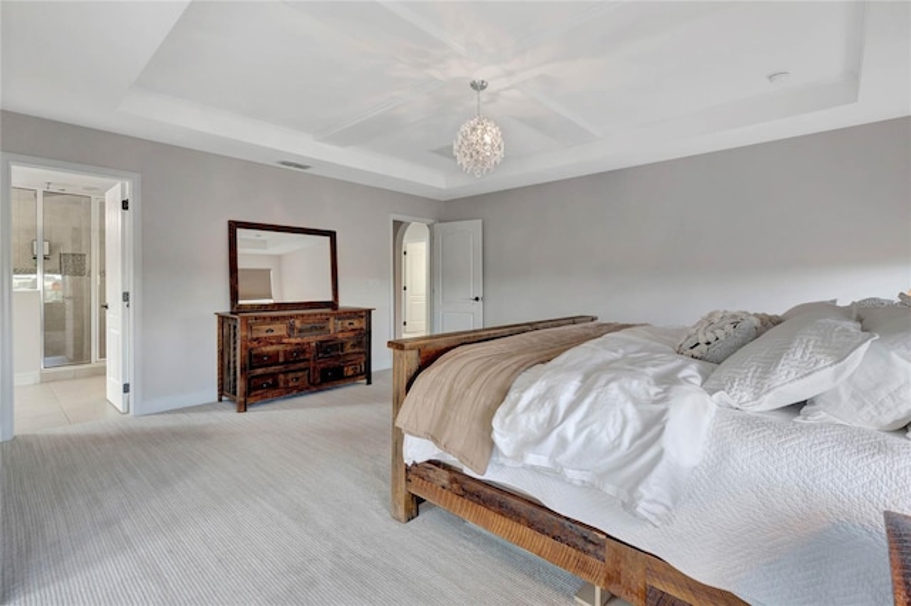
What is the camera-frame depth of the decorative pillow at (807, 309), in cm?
216.0
